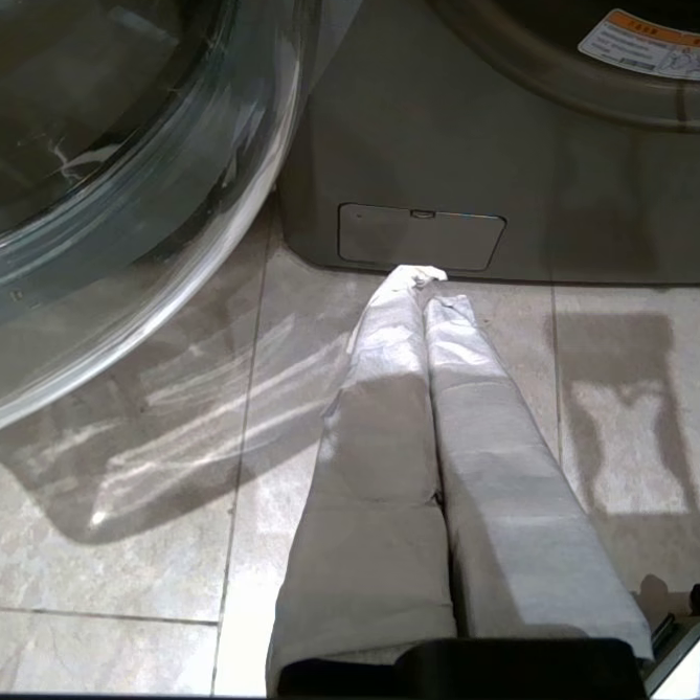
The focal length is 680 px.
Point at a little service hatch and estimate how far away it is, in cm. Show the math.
Location: (421, 238)
Opposite edges: (338, 232), (496, 247)
Size in pixels = √((496 − 338)² + (247 − 232)²) = 159 px
Physical size ≈ 16.2 cm
Distance = focal length × physical size / size in pixels = 680 × 16.2 / 159 = 69.3 cm
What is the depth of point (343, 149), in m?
0.56
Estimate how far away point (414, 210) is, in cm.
64.3
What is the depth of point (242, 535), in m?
0.67
